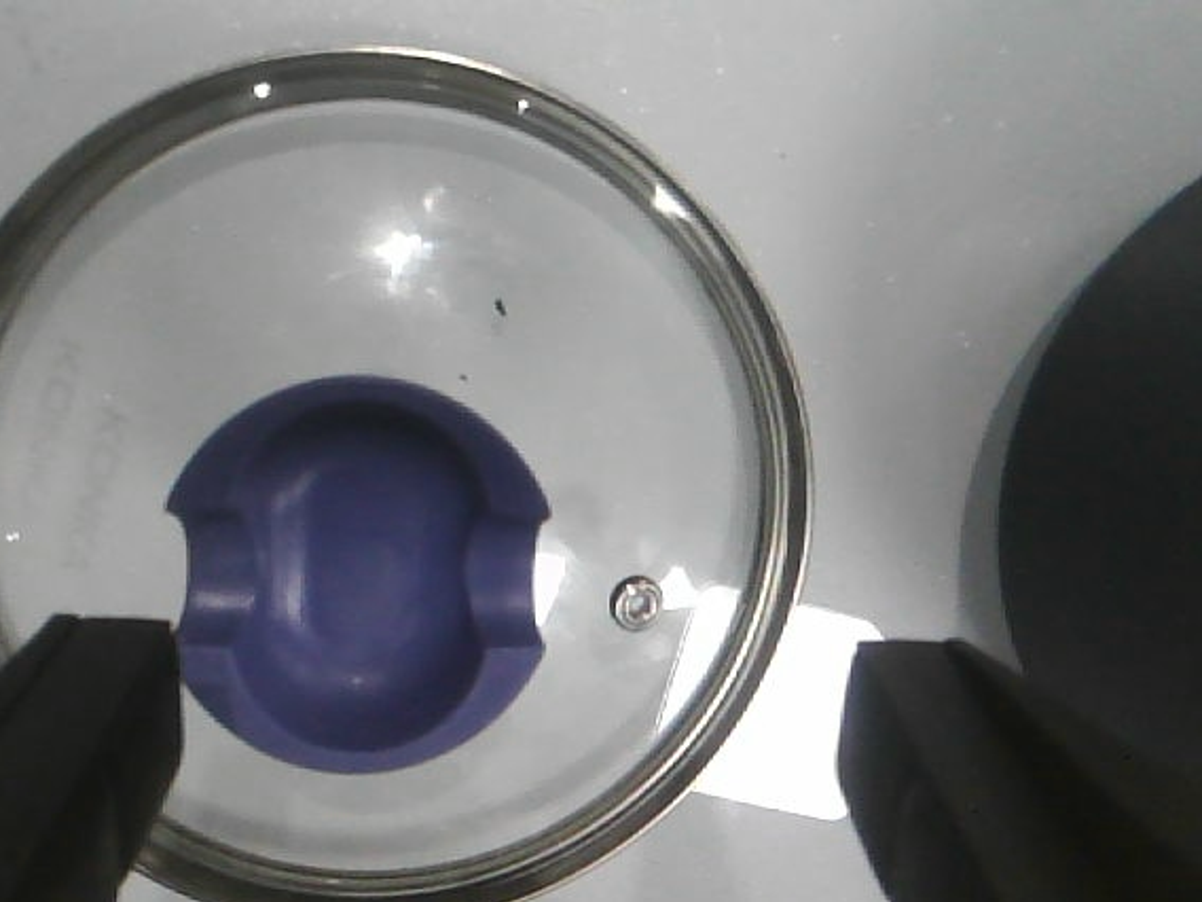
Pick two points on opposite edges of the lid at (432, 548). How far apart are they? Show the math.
Real size: about 17.6 cm
Endpoints: (54, 165), (676, 795)
Apparent size = sqrt((676 - 54)^2 + (795 - 165)^2) = 885 px
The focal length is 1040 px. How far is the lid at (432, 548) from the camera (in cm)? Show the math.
Depth = focal length * real size / apparent size = 1040 * 17.6 / 885 = 20.7 cm
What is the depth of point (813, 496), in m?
0.22
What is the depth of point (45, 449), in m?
0.20
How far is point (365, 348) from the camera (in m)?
0.21
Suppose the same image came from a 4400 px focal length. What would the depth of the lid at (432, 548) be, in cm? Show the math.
Depth = focal length * real size / apparent size = 4400 * 17.6 / 885 = 87.5 cm
